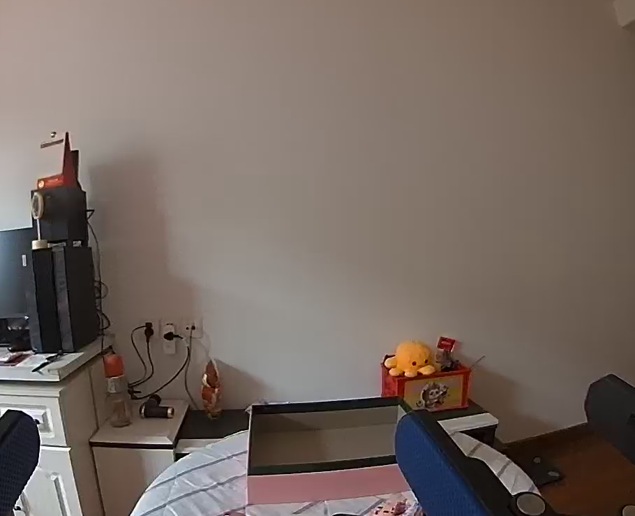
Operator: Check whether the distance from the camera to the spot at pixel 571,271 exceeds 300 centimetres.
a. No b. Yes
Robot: a
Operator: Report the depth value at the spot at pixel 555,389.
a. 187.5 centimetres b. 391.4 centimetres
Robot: a
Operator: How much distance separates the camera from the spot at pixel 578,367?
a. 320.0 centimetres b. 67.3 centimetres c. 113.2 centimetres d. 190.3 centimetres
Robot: d
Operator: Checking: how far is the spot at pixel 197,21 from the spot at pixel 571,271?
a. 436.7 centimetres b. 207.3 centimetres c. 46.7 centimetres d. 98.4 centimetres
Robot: b
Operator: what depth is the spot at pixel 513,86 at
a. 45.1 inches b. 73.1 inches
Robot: b
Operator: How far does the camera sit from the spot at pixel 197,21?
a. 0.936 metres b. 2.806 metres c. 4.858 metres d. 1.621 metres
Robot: d
